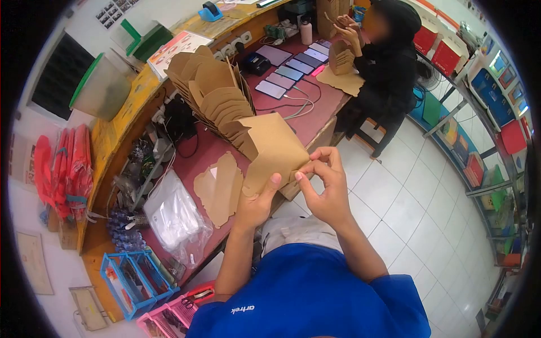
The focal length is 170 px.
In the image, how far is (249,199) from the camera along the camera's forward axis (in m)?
0.283

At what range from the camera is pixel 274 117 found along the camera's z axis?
316mm

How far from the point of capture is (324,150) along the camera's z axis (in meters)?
0.289

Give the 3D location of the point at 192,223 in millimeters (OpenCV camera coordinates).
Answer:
(-366, 205, 698)

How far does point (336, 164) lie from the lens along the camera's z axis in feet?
0.914

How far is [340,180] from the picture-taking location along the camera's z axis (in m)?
0.262

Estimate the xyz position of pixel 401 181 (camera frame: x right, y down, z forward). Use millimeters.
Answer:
(1163, 36, 1263)

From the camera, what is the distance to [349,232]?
0.896 feet

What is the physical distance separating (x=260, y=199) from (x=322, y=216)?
10.6cm

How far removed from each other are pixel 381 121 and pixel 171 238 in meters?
1.376

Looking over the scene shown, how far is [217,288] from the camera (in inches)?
13.64

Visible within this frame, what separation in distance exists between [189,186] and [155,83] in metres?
0.503

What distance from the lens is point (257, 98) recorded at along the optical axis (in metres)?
0.820

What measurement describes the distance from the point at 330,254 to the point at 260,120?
34.2 centimetres

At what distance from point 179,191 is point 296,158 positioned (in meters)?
0.664

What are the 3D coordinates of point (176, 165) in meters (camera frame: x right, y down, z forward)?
(-0.515, -0.067, 0.809)

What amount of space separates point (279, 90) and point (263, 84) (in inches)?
3.95

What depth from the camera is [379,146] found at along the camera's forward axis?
1.196 metres
